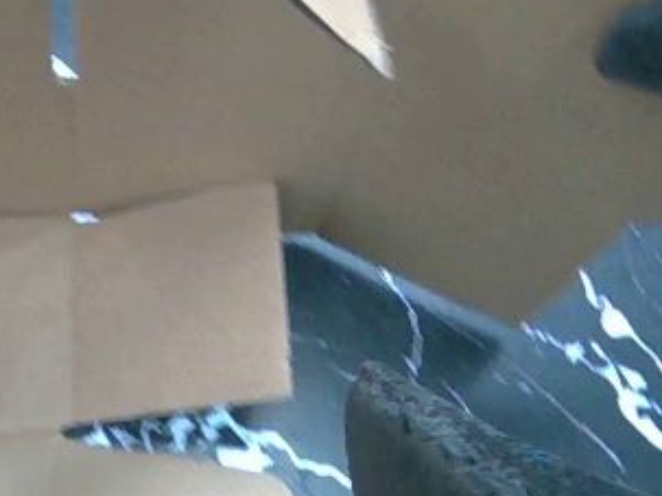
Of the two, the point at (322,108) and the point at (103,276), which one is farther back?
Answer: point at (103,276)
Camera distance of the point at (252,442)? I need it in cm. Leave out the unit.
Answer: 23.8
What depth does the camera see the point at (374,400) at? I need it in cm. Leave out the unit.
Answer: 14.2
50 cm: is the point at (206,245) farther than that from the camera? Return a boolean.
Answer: False
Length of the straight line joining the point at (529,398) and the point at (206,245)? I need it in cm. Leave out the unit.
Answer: 9.3
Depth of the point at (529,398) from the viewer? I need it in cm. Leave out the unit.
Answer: 26.2
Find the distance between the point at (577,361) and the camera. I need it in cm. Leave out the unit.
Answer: 26.9
